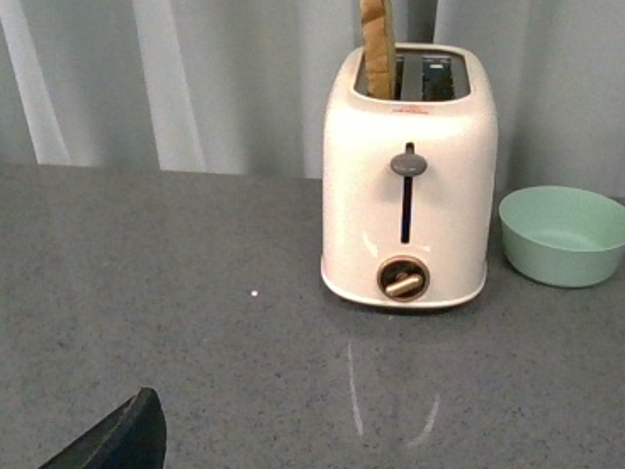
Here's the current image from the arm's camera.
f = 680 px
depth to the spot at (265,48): 73.8 centimeters.
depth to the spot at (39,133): 80.4 centimeters.
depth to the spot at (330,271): 53.9 centimeters.
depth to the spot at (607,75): 65.9 centimeters.
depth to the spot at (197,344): 51.8 centimeters.
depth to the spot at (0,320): 55.7 centimeters.
